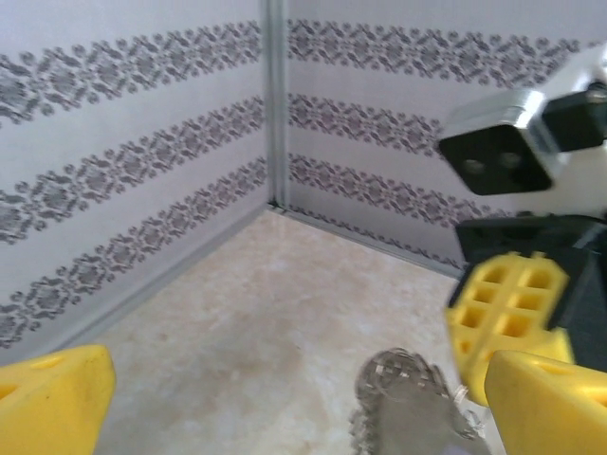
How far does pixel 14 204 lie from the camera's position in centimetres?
44.7

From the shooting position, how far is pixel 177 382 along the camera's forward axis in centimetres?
49.0

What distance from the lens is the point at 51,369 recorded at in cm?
7.8

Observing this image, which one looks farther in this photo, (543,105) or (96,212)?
(96,212)

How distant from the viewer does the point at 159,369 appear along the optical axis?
506mm

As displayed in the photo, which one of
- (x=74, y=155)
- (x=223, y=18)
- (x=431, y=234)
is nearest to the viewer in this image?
(x=74, y=155)

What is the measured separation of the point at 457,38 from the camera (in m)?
0.561

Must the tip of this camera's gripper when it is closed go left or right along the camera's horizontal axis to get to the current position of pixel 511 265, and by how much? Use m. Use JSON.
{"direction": "right", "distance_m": 0.094}

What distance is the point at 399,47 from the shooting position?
2.014 ft

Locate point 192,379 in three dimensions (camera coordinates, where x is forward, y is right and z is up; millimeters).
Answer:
(492, -139, -198)

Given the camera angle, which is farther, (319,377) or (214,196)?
(214,196)

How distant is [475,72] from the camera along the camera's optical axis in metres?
0.569

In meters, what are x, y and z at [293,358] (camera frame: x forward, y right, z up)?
(0.521, -0.005, -0.179)

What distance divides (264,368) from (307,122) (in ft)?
1.648

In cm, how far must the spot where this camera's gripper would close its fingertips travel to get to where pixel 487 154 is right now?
12.8

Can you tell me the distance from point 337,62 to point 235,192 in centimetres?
32.8

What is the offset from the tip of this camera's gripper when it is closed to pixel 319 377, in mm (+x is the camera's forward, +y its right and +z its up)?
(403, 29, -162)

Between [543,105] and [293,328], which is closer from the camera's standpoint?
[543,105]

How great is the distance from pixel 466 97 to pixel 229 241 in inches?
19.46

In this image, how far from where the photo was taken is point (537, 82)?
0.532m

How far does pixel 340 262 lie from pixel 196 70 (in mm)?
413

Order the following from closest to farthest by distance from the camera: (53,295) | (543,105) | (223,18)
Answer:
(543,105), (53,295), (223,18)

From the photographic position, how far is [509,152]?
0.512 feet

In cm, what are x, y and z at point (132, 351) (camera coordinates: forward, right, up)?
(52.9, -23.5, -17.2)

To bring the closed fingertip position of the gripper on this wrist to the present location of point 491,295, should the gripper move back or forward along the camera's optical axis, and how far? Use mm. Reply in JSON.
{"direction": "forward", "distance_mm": 70}

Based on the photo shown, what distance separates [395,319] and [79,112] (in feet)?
1.750
